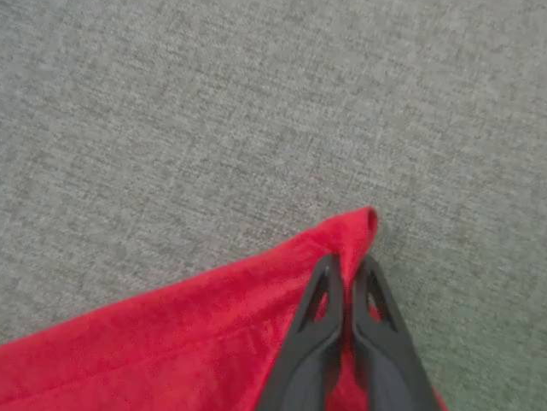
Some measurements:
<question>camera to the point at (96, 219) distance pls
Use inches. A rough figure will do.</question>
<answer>about 5 inches</answer>
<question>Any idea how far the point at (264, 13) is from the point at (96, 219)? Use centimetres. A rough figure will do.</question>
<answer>about 8 centimetres</answer>
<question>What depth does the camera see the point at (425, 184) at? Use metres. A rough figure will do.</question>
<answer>about 0.12 metres</answer>
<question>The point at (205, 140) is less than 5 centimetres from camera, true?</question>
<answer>no</answer>
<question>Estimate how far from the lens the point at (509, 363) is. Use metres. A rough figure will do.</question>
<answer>about 0.11 metres</answer>
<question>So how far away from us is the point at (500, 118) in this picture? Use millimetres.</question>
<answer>about 125 millimetres</answer>
